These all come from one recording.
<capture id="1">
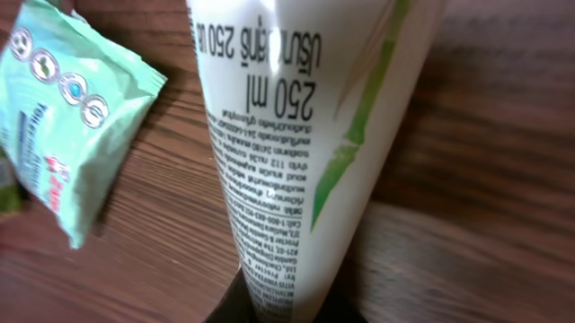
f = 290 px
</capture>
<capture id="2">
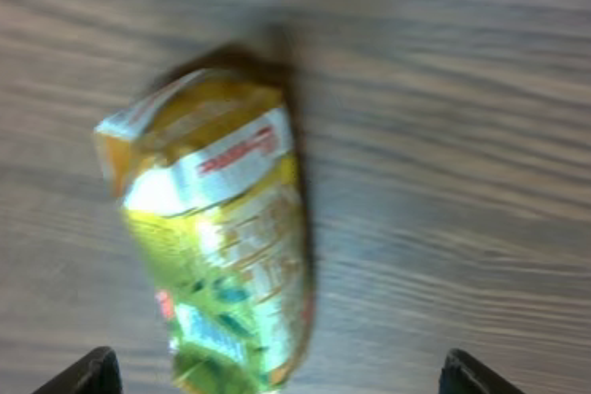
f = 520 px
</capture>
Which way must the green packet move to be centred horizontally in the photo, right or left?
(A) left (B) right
B

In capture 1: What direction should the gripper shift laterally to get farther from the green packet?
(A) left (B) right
B

